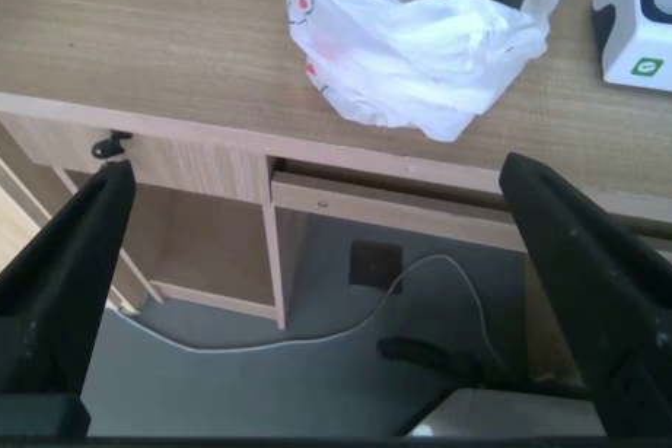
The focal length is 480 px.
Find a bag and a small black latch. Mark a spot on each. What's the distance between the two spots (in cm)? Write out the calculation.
Bag: pixel (419, 54), depth ≈ 28.5 cm
Small black latch: pixel (107, 148), depth ≈ 45.9 cm
Offset in the image plane ≈ 24.9 cm
Depth offset = 45.9 - 28.5 = 17.4 cm
Distance = √(offset in the image plane² + depth offset²) = √(24.9² + 17.4²) = 30.4 cm
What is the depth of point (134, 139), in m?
0.47
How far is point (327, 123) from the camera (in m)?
0.40
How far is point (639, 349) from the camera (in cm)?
7.8
